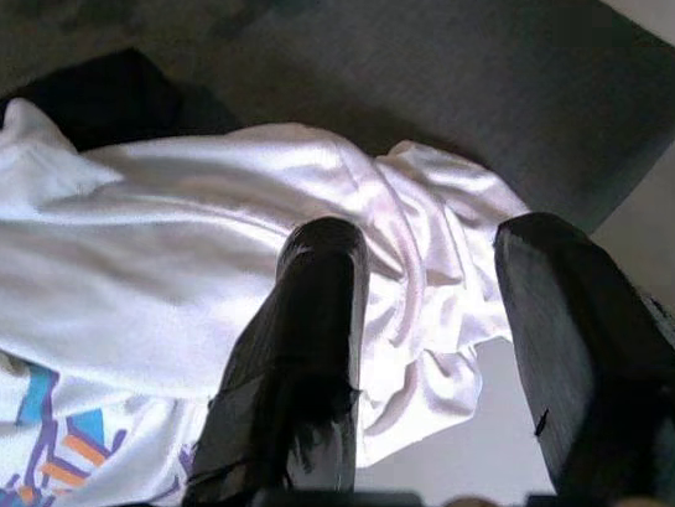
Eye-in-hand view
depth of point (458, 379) 23.3 cm
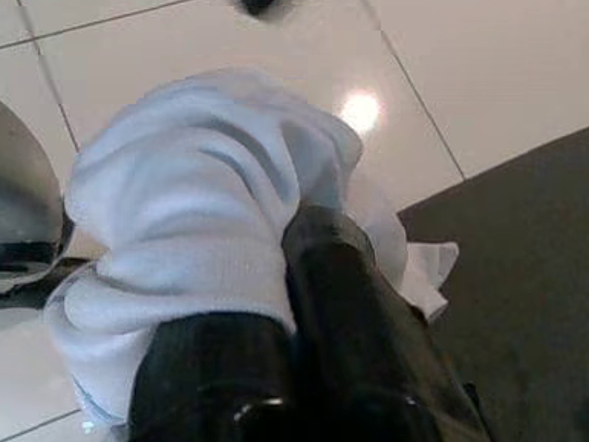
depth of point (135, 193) 9.1 cm
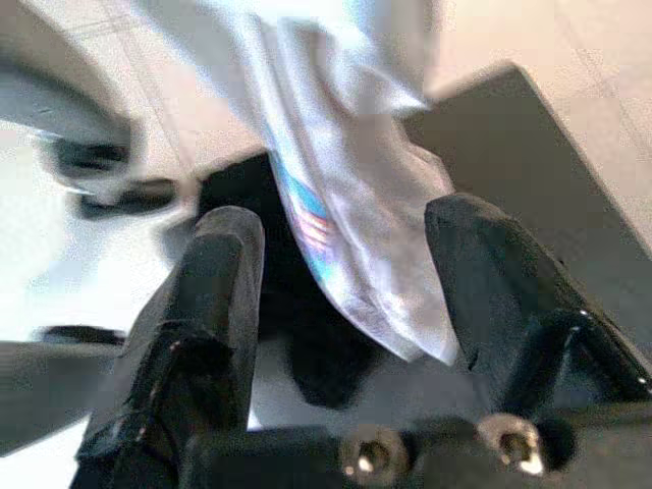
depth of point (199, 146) 82.4 cm
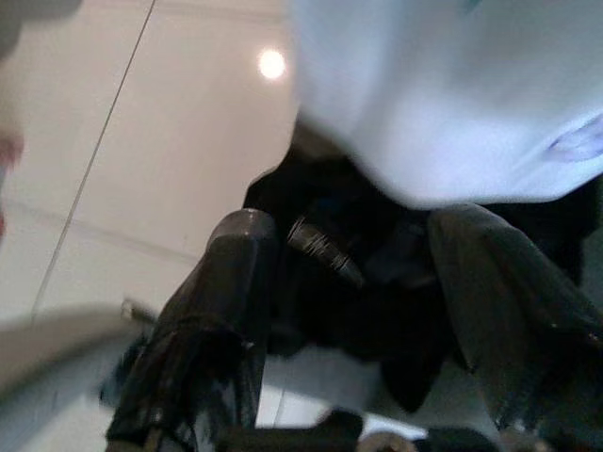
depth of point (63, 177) 83.6 cm
